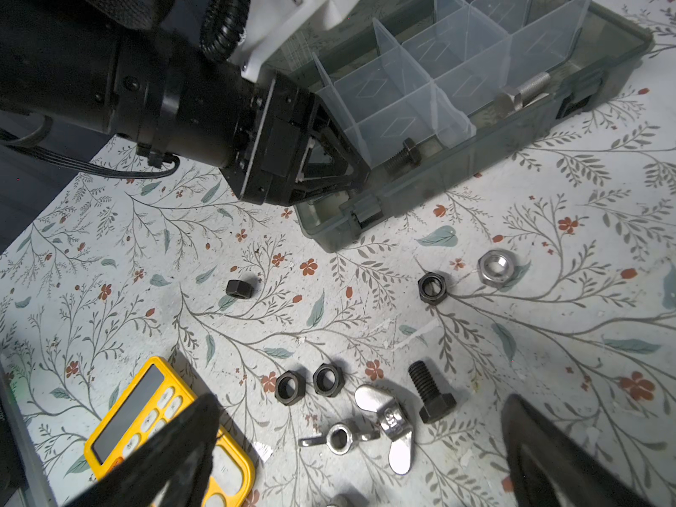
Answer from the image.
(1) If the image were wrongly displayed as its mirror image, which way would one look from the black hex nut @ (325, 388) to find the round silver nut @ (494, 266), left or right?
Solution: left
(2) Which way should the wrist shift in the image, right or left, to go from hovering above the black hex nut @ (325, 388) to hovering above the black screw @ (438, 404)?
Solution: right
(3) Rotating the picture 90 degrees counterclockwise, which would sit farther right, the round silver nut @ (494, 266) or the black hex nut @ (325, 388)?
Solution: the black hex nut
